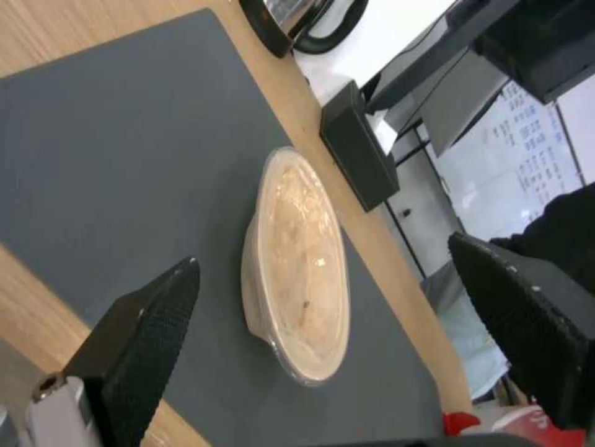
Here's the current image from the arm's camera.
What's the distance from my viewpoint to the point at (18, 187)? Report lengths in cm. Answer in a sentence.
Seen from the camera, the point at (18, 187) lies at a depth of 18 centimetres.
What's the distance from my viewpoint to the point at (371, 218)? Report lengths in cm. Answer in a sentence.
Seen from the camera, the point at (371, 218) lies at a depth of 78 centimetres.
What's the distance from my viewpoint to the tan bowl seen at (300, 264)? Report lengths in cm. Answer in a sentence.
Seen from the camera, the tan bowl seen at (300, 264) lies at a depth of 36 centimetres.
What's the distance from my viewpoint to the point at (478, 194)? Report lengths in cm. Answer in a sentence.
Seen from the camera, the point at (478, 194) lies at a depth of 258 centimetres.
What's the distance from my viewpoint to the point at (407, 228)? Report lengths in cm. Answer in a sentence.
Seen from the camera, the point at (407, 228) lies at a depth of 301 centimetres.
